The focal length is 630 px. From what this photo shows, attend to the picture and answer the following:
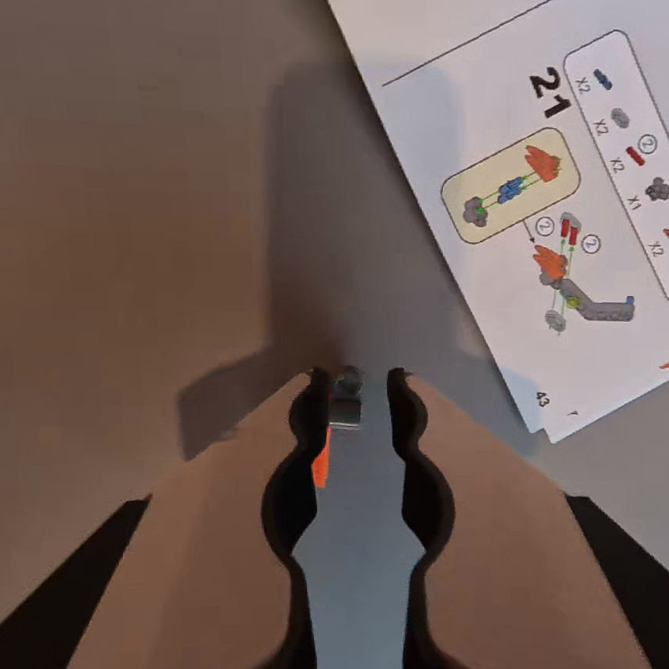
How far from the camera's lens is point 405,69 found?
0.556 ft

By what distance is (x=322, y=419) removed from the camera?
12.6cm

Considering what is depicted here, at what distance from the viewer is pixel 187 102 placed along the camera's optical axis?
17.5 centimetres

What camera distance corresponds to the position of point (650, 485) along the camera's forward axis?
166mm

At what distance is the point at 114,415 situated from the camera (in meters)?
0.171

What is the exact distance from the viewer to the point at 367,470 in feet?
0.553

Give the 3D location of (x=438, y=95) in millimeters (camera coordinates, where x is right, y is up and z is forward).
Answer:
(28, 59, 170)

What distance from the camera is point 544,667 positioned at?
6.4 centimetres

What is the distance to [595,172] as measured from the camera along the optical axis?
170 mm

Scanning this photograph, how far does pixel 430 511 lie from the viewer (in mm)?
98
